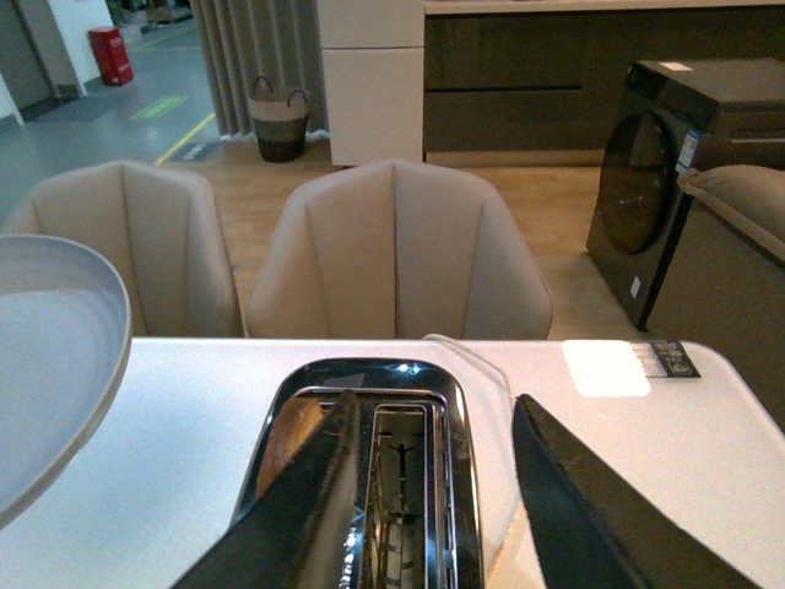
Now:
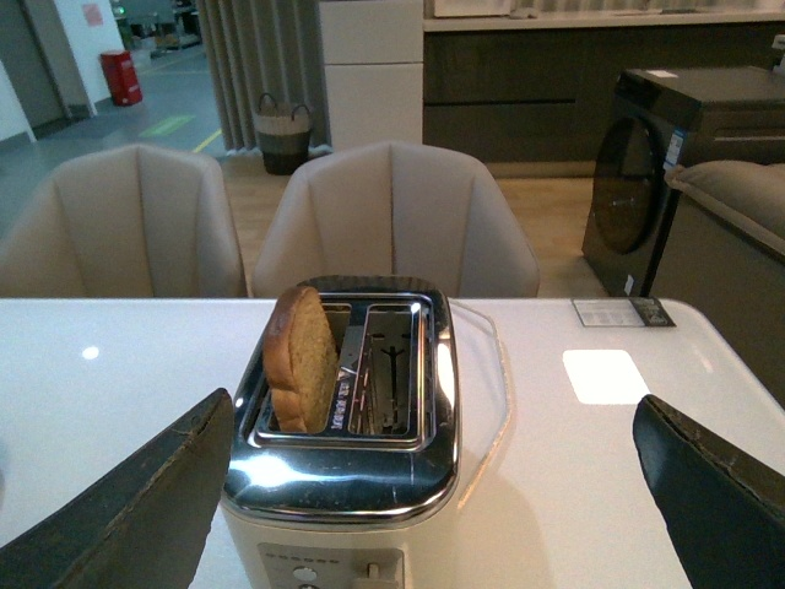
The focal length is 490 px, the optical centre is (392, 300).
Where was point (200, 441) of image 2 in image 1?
on the gripper
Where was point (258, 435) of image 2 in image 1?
out of view
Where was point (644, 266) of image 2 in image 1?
[652, 270]
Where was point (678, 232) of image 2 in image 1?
[690, 237]
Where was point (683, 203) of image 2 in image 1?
[696, 208]
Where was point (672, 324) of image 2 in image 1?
[697, 375]
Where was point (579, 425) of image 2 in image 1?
hidden
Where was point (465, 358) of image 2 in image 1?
[475, 417]
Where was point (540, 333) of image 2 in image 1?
[555, 384]
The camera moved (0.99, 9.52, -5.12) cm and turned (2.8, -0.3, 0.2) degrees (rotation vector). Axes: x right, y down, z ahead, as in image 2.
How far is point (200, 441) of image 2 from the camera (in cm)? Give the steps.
In image 1: it moves with the camera, so can't triangulate
Depth by eye ≈ 8.3 cm
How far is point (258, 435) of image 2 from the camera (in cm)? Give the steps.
In image 1: out of view, so can't triangulate
Depth by eye ≈ 29.6 cm
